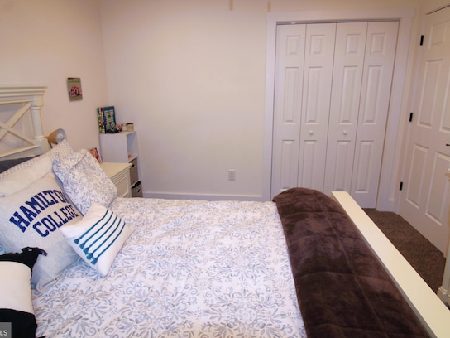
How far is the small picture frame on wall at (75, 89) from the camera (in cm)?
271.4
